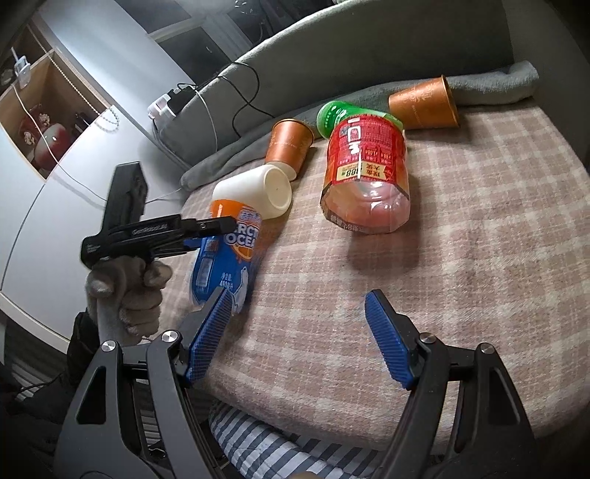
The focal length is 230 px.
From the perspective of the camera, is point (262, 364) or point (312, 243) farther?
point (312, 243)

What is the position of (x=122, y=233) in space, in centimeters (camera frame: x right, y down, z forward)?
(-16.0, 0.0, 16.4)

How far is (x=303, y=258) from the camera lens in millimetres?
246

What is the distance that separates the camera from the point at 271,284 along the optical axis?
0.820 ft

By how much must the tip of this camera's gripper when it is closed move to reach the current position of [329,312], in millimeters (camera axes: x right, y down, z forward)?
(28, 34, 64)

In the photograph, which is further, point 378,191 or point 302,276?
point 302,276

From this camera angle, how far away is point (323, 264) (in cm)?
22.7

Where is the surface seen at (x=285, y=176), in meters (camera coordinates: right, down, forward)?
(-0.014, -0.077, 0.300)

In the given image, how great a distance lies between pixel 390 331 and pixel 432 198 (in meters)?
0.168

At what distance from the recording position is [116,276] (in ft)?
0.566

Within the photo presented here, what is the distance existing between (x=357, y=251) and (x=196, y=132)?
1.634 feet

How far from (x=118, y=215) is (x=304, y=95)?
1.154 feet

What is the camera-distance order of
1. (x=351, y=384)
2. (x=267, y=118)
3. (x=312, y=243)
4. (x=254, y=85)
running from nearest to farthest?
(x=351, y=384), (x=312, y=243), (x=254, y=85), (x=267, y=118)

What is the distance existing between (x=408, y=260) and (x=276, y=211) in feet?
0.556

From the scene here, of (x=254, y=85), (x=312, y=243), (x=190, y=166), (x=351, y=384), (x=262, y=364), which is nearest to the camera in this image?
(x=351, y=384)

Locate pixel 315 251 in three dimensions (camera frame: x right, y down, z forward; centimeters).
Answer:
(2.0, 1.9, 24.4)

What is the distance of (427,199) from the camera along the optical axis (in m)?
0.198

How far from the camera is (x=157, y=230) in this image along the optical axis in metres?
0.176

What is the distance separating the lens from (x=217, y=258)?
223 millimetres

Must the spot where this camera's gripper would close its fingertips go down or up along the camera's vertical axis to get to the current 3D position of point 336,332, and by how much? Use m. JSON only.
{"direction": "down", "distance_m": 0.048}

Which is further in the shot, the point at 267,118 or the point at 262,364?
the point at 267,118

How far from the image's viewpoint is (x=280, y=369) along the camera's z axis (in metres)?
0.184

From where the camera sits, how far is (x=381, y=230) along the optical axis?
0.207m

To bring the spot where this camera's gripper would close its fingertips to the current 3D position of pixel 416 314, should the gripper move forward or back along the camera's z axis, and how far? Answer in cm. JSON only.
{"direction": "forward", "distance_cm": 1.9}

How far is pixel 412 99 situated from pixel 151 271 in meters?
0.356

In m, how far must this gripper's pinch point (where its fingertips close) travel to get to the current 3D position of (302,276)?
0.104

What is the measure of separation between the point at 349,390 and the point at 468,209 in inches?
7.35
